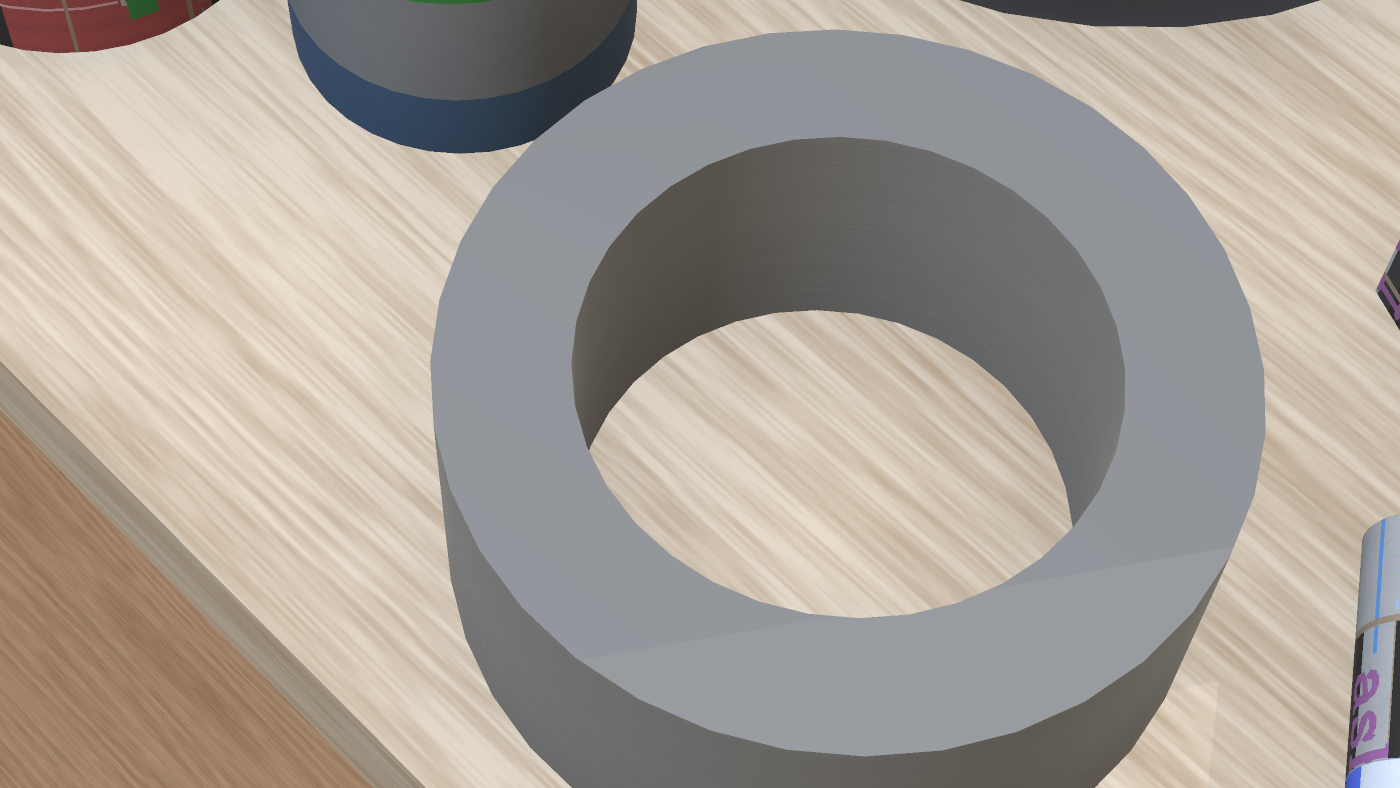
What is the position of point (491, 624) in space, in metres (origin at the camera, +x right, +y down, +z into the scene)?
(-0.029, 0.032, 0.374)

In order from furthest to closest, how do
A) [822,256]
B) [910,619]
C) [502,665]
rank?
[822,256] > [502,665] > [910,619]

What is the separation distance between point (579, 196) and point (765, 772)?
0.09 metres

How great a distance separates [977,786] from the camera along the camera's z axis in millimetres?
361

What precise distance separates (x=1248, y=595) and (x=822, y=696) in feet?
0.30

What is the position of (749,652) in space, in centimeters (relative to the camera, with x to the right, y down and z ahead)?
(0.6, 3.3, 35.1)

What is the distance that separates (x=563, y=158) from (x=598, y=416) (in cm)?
4.7

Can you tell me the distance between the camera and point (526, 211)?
38.3 cm

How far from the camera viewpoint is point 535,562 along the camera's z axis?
35.6 centimetres

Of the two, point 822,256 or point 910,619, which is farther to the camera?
point 822,256

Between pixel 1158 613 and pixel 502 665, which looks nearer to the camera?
pixel 1158 613

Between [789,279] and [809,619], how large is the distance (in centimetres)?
8.5

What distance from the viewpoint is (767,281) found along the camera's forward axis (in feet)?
1.39

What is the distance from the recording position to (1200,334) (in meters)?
0.38

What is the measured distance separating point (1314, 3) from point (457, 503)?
19.2cm

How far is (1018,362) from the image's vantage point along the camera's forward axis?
0.42m

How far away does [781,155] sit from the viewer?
1.291 ft

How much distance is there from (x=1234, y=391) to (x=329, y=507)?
0.14 meters

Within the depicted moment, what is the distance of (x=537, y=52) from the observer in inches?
16.81

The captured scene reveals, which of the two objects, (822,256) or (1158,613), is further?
(822,256)

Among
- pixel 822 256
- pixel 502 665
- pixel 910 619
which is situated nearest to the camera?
pixel 910 619

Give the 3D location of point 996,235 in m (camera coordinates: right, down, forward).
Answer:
(0.043, -0.023, 0.399)

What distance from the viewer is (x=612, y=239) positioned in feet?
1.25
